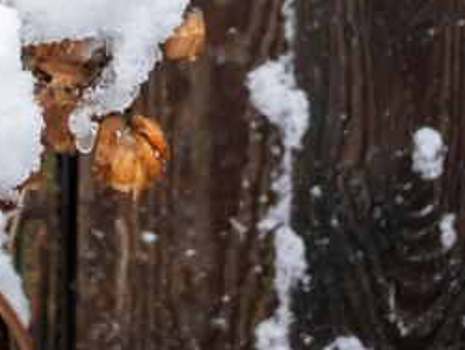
Work out how far the yellow hop cone at pixel <129, 153> is from the camera's viewpoint.
55 cm
What's the depth of the spot at pixel <395, 205> in this frame?
76 cm
Estimate depth: the spot at pixel <406, 282>.
77 cm
Between the spot at pixel <395, 205> and the yellow hop cone at pixel <129, 153>, how far is it?
25 cm
Report the depth value at the spot at pixel <411, 298>.
77 cm
What's the depth to the spot at pixel <216, 56>?
75 cm
